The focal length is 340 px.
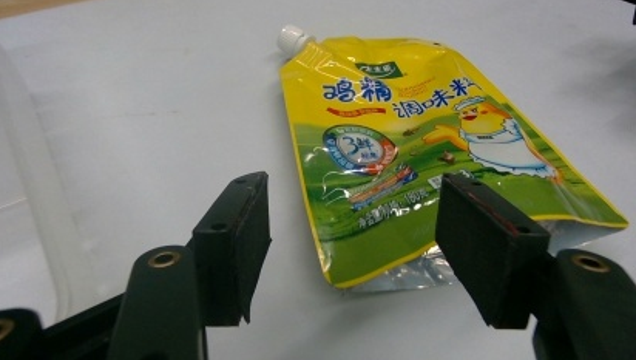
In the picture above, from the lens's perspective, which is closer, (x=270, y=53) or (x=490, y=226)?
(x=490, y=226)

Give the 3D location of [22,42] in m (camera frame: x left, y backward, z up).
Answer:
(0.223, -0.253, 0.104)

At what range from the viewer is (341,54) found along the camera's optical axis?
24.5 cm

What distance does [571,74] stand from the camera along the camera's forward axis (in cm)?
26.6

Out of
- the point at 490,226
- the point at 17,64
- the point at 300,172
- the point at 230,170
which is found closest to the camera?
the point at 490,226

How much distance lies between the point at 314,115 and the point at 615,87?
24.7cm

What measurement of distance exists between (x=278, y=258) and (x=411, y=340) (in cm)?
6.8

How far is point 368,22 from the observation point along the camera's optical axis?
30.0cm

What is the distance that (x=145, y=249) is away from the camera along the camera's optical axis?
158 mm

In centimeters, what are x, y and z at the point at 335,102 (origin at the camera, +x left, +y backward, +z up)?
(-1.1, -21.2, 4.9)

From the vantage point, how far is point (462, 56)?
0.258 meters

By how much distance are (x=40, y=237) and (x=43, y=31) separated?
0.646 feet

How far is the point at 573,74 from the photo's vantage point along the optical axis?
266mm

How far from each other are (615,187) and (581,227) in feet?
0.290

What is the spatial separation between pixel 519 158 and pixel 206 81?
0.201 m

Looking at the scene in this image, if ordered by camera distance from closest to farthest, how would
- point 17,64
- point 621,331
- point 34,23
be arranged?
1. point 621,331
2. point 17,64
3. point 34,23

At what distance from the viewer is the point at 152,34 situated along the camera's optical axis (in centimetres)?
27.0

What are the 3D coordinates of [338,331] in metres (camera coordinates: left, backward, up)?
(-0.009, -0.140, -0.063)

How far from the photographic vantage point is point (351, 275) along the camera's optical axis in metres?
0.132

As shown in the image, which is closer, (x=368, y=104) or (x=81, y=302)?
(x=81, y=302)

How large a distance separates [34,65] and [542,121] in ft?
1.175

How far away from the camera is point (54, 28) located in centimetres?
26.8
